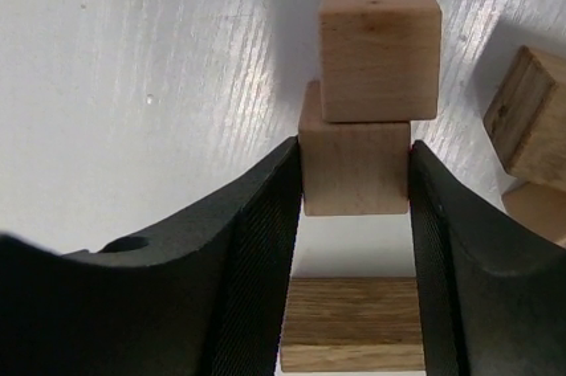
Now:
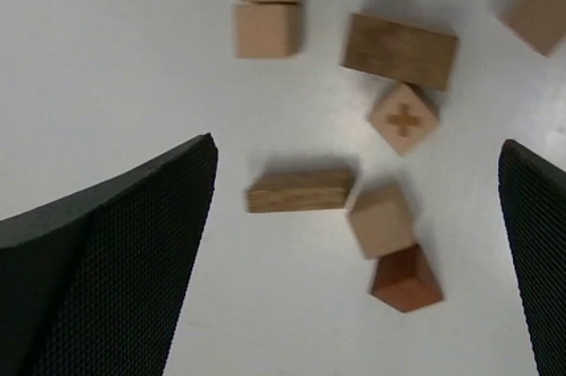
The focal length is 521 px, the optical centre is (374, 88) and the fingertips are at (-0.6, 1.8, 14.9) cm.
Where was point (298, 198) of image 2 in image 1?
[370, 357]
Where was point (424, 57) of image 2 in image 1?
out of view
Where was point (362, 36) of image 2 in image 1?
[564, 126]
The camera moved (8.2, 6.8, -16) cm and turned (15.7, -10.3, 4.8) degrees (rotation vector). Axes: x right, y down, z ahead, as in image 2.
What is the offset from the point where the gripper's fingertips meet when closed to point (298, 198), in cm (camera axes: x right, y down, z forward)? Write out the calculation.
Same point in image 1: (370, 357)
Lens distortion: small
With the camera's turn undone = (370, 357) rotated by (-15.7, 10.3, -4.8) degrees = (510, 578)
Shift in y = 578 − 198 = 380 px
Pixels from centre = 578 − 88 = 490 px
Depth = (focal length × move down − pixels from centre × move ahead) ÷ shift = (521 × 6.8 − 490 × (-16)) ÷ 380 = (3542.8 − (-7840)) ÷ 380 = 11382.8 ÷ 380 = 30.0 cm
Right of the camera = (x − centre x) × depth ÷ focal length = (298 − 374) × 30.0 ÷ 521 = -4.4 cm
Down from the camera = (y − centre y) × depth ÷ focal length = (198 − 88) × 30.0 ÷ 521 = 6.3 cm
Offset = (right, down, depth) − fingertips = (-4.4, 6.3, 30.0) − (-0.6, 1.8, 14.9) = (-3.8, 4.5, 15.1) cm
Between the fingers? no
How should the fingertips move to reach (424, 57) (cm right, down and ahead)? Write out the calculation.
Same point in image 1: out of view, so can't triangulate
Estimated depth ≈ 27.6 cm
Right of the camera = (x − centre x) × depth ÷ focal length = (424 − 374) × 27.6 ÷ 521 = 2.6 cm
Down from the camera = (y − centre y) × depth ÷ focal length = (57 − 88) × 27.6 ÷ 521 = -1.6 cm
Offset = (right, down, depth) − fingertips = (2.6, -1.6, 27.6) − (-0.6, 1.8, 14.9) = (3.2, -3.4, 12.7) cm
Between the fingers? no
